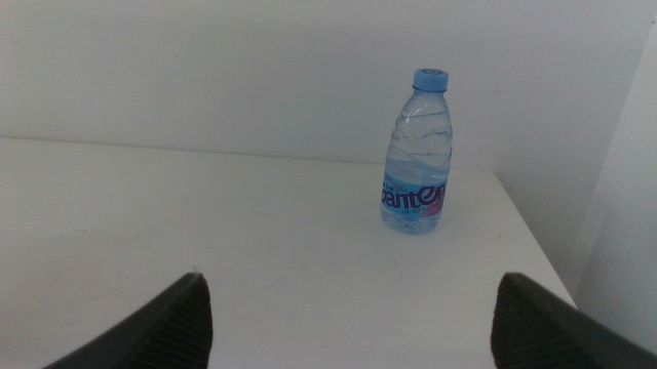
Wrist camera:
> In the direction the gripper is pointing, how far off is the bottle @ 418,157? Report lengths in mm. Answer in JSON.
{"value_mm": 328}
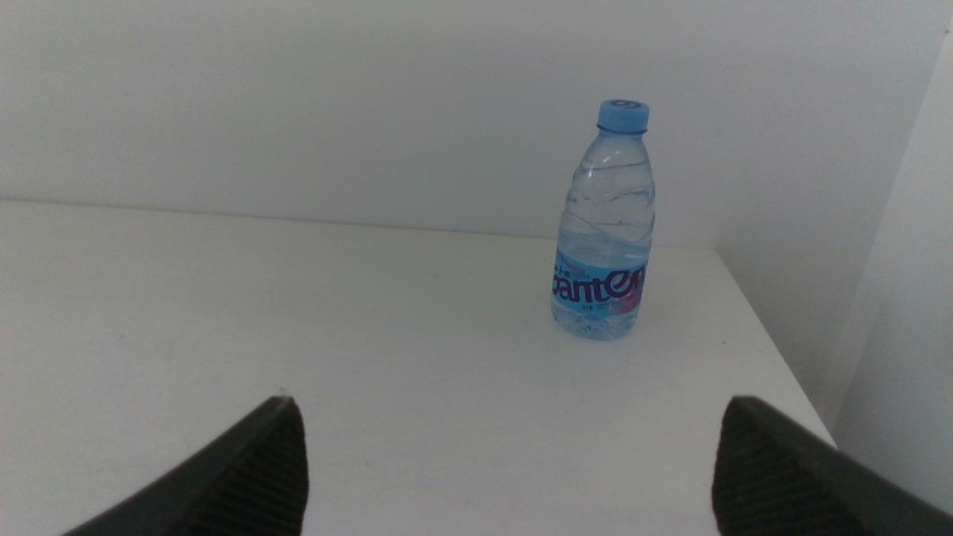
> In the direction the gripper is pointing, how far off is the bottle @ 606,222? Report lengths in mm. Answer in JSON.
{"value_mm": 329}
